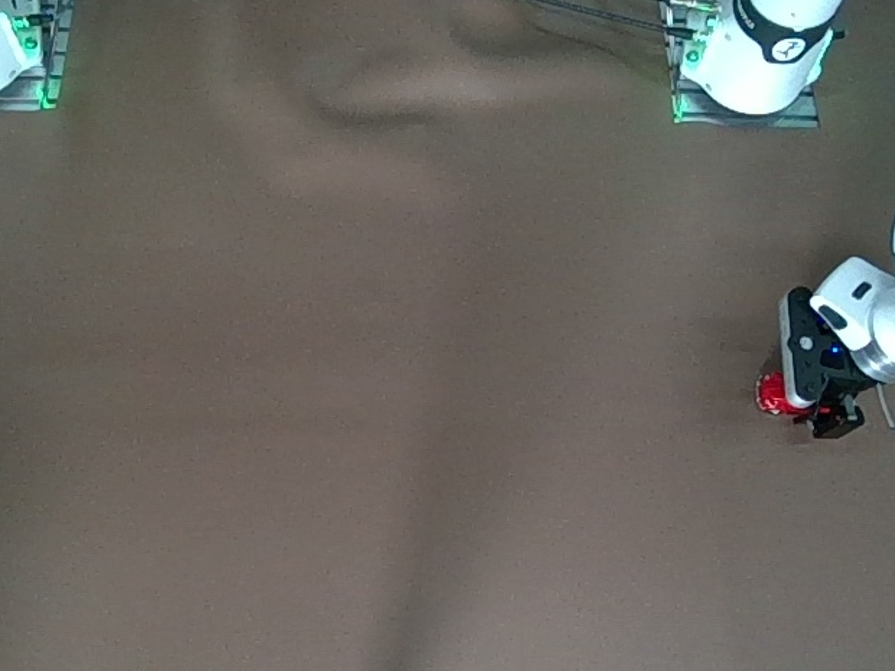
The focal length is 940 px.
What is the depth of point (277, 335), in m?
1.144
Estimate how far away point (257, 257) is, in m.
1.178
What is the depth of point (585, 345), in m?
1.141
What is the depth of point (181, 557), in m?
1.060
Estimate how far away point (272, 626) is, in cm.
103.3
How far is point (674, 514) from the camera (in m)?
1.074
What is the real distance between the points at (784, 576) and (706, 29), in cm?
71.5
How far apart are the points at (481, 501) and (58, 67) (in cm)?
81.8
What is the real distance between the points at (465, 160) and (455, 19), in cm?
20.4
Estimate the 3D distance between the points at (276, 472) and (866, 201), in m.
0.825
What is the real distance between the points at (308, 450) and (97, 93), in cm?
57.8
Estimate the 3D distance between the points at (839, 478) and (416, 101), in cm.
70.0
